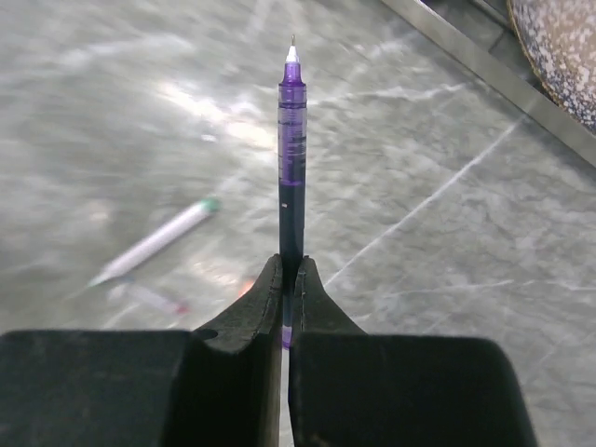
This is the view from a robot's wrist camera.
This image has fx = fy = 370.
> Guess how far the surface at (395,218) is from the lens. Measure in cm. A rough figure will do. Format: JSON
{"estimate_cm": 27}
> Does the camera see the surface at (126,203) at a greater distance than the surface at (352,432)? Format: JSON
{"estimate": true}
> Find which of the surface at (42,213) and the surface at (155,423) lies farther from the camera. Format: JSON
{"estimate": "surface at (42,213)"}
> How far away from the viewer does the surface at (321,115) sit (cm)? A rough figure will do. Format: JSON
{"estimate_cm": 27}
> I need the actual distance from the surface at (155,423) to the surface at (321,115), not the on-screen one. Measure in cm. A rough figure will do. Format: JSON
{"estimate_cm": 26}
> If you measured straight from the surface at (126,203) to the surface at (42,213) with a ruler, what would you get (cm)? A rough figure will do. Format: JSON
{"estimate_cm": 7}
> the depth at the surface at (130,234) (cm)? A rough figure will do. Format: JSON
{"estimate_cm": 28}
